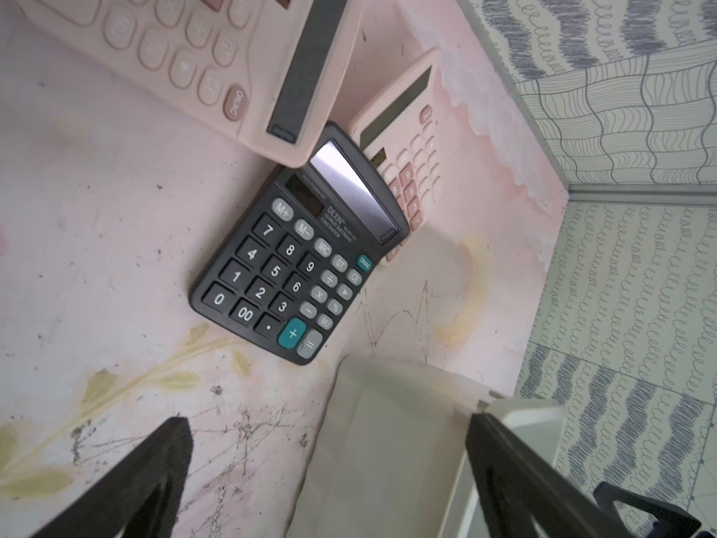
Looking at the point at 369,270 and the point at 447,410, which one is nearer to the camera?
the point at 447,410

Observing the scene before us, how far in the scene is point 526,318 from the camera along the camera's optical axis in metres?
0.654

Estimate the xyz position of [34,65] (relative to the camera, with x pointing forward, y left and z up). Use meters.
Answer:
(0.121, 0.147, 0.086)

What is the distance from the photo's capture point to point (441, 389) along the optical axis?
23.1cm

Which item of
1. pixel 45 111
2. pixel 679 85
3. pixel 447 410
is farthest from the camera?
pixel 679 85

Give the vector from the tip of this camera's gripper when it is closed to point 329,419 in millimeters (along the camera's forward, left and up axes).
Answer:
(185, 19, -82)

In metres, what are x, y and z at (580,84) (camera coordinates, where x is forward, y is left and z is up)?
(0.441, -0.301, 0.238)

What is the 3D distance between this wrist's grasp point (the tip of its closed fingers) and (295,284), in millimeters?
133

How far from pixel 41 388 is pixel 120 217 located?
9.2cm

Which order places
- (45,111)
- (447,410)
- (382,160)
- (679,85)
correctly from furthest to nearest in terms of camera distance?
(679,85) → (382,160) → (447,410) → (45,111)

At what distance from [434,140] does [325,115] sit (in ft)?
0.494

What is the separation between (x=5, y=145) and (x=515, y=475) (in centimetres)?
22.4

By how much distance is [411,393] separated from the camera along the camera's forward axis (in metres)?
0.230

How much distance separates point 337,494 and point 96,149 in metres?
0.280

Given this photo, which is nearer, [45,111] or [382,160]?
[45,111]

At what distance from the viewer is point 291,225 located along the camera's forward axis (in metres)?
0.204

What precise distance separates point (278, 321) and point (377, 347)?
14.4cm

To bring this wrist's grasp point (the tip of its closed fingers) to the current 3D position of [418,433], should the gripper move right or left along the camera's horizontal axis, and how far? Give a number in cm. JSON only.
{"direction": "right", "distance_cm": 4.9}

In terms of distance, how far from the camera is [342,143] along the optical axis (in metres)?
0.197

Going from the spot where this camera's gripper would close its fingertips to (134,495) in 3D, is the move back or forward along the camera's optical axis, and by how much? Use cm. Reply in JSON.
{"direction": "back", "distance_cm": 2.9}

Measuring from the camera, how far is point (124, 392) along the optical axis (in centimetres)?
17.0

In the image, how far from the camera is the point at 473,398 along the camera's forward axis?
8.75 inches

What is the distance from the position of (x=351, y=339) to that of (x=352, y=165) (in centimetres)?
16.2

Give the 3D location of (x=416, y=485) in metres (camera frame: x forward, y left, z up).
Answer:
(0.199, -0.036, -0.128)

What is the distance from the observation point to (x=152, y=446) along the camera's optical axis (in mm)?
76

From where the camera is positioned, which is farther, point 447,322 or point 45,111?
point 447,322

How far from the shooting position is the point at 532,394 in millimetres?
741
